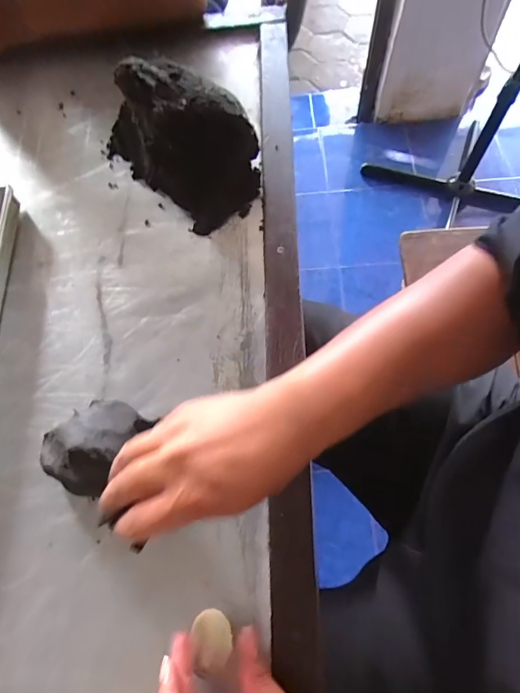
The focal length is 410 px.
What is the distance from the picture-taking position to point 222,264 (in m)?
0.44

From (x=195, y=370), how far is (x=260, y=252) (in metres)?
0.14

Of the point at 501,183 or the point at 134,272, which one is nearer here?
the point at 134,272

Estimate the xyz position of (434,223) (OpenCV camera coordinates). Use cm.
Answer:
(57.4, -40.4, 135.4)

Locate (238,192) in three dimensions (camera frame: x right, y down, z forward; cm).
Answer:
(-2.5, -17.4, 46.7)

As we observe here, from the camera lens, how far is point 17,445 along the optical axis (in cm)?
38.3

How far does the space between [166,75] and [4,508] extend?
43.7cm

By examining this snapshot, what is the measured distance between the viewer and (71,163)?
0.52 m

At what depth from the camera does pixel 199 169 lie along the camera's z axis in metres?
0.45

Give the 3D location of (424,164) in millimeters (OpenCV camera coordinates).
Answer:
(550, -611, 1383)

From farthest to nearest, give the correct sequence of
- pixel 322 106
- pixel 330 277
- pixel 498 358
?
pixel 322 106
pixel 330 277
pixel 498 358

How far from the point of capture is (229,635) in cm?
29.4

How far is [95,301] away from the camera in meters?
0.43

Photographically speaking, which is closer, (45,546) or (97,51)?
(45,546)

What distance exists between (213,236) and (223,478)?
0.28 m

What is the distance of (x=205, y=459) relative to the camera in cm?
25.9

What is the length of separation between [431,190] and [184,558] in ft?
4.41

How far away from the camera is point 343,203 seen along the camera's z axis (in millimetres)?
1350

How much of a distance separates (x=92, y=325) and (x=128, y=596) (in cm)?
25.0

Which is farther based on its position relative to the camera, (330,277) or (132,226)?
(330,277)

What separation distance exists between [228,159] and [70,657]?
18.70 inches

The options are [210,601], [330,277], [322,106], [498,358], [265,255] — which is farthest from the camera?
[322,106]

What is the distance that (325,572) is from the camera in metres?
0.97
